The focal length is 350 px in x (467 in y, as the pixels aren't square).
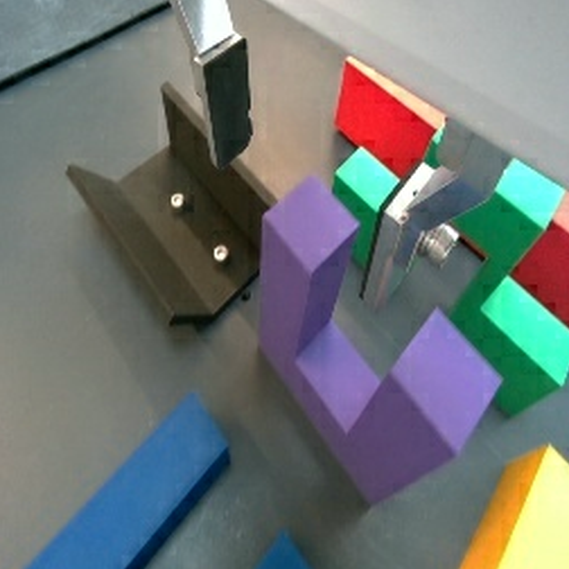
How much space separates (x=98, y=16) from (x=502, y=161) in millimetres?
397

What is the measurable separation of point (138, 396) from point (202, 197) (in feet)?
0.396

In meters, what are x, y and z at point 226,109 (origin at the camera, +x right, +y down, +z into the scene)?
(-0.022, -0.051, 0.136)

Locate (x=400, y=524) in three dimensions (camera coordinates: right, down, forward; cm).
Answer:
(6.5, 10.1, 19.7)

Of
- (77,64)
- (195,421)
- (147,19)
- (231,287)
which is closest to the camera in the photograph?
(195,421)

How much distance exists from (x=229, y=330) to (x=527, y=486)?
0.584 ft

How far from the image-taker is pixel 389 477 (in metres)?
0.163

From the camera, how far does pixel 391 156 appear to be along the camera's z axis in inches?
11.55

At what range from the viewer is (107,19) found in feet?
1.157

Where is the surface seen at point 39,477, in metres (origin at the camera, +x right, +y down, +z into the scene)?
(-0.135, 0.080, 0.190)

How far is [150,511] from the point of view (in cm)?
16.2

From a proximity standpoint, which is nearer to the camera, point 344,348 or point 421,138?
point 344,348

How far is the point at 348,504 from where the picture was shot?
0.652 ft

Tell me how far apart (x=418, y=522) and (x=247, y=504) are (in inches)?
3.80

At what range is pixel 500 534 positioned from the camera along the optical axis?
0.575 feet

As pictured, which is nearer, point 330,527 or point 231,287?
point 330,527

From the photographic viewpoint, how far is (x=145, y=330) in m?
0.231

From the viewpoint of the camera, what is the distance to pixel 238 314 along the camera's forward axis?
0.792 feet

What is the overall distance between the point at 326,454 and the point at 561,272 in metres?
0.183

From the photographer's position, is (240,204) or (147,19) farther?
(147,19)

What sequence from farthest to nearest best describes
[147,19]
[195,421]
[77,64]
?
[147,19], [77,64], [195,421]

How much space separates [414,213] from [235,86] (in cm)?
7.5

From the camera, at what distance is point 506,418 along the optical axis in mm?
227
